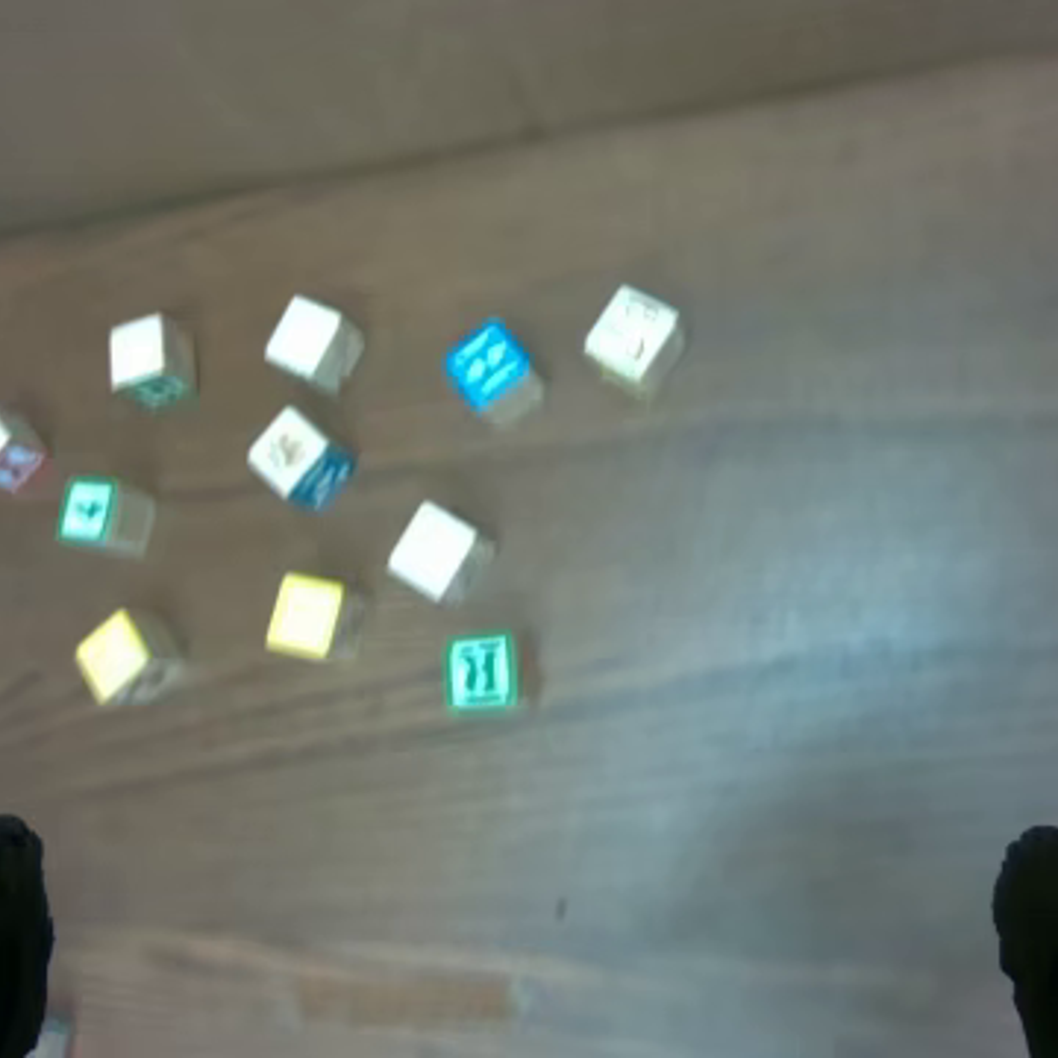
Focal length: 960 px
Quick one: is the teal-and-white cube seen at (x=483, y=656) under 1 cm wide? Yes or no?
no
